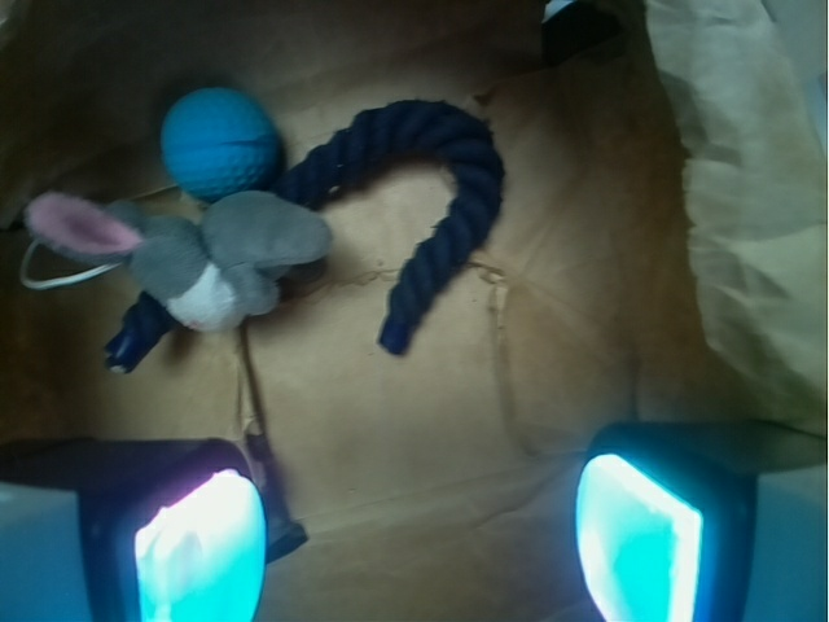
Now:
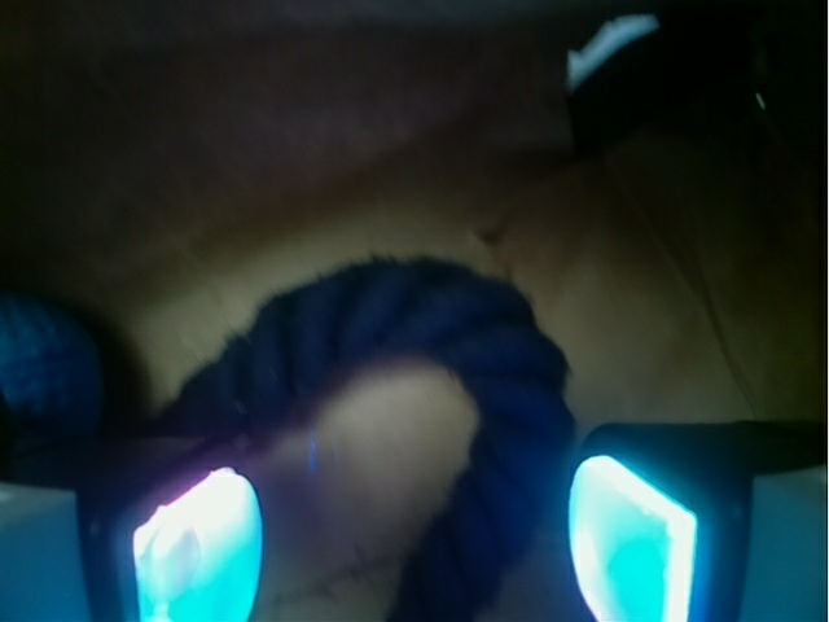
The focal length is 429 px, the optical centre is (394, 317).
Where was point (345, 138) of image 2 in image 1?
[410, 28]
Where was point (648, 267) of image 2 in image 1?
[567, 134]
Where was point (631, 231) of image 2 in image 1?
[563, 112]
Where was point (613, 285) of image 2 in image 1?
[545, 142]
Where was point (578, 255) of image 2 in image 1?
[529, 121]
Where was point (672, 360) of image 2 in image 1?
[568, 189]
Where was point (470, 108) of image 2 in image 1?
[484, 22]
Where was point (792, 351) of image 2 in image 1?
[635, 194]
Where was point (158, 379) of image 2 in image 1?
[282, 155]
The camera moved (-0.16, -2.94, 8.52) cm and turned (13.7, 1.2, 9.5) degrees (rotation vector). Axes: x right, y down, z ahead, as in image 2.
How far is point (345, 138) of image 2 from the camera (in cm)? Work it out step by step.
Same point in image 1: (410, 28)
Lens distortion: too large to triangulate
Depth ~ 9.0 cm
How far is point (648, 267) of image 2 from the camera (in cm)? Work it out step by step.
Same point in image 1: (567, 134)
Lens distortion: small
With the camera's turn undone = (567, 134) rotated by (-13.7, -1.2, -9.5) degrees = (523, 224)
Parallax in x = 523 - 648 = -125 px
Pixels from centre = 523 - 394 = 129 px
Depth = (focal length * move right - pixels from centre * move ahead) / parallax = (429 * (-0.16) - 129 * 8.52) / (-125) = (-68.64 - 1099.08) / (-125) = -1167.72 / (-125) = 9.3 cm
